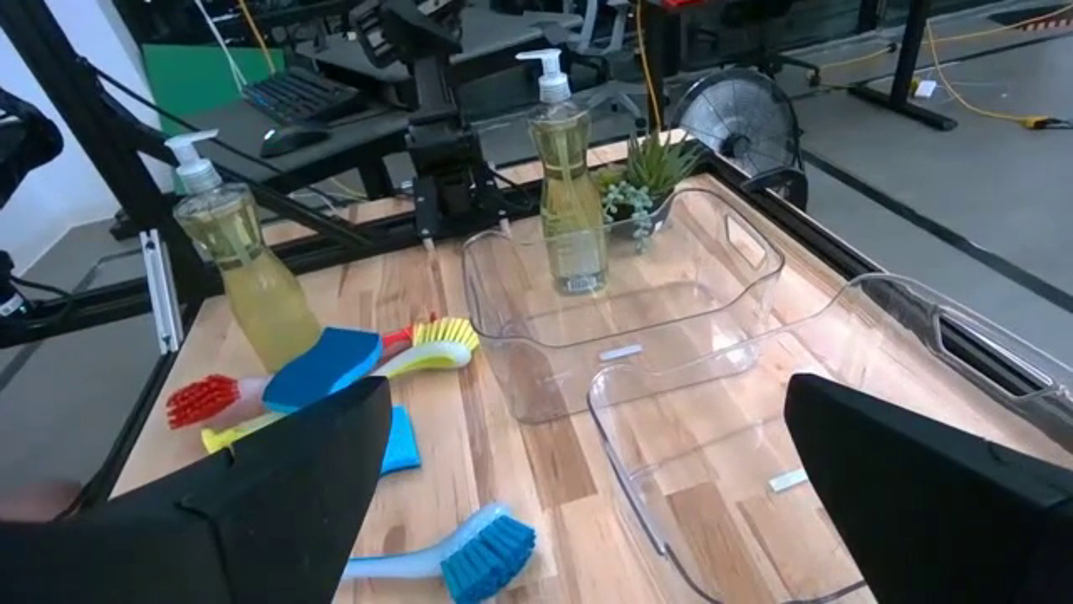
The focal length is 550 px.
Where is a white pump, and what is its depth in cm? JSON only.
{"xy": [195, 170], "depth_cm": 43.7}
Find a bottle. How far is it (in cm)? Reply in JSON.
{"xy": [218, 210], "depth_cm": 44.7}
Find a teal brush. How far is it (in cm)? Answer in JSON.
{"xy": [478, 559], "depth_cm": 34.4}
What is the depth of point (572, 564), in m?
0.364
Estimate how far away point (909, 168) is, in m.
2.387
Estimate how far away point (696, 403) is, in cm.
45.9
